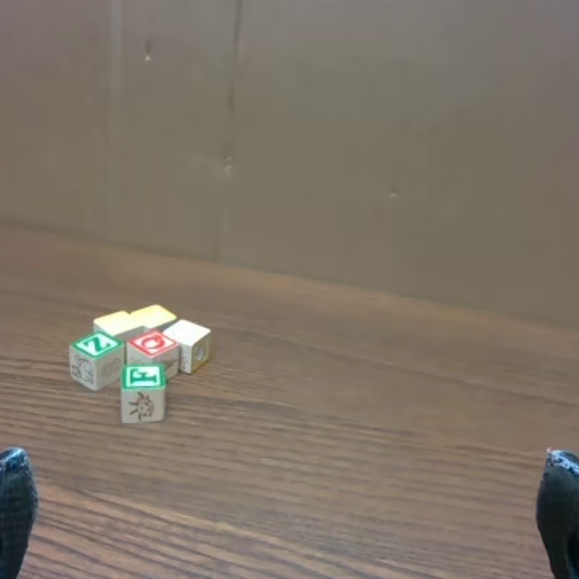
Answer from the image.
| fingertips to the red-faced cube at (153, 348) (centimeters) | 33 |
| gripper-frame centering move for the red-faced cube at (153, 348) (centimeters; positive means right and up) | [-10, -14] |
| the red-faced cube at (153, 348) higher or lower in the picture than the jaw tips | higher |
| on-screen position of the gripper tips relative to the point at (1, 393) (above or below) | below |
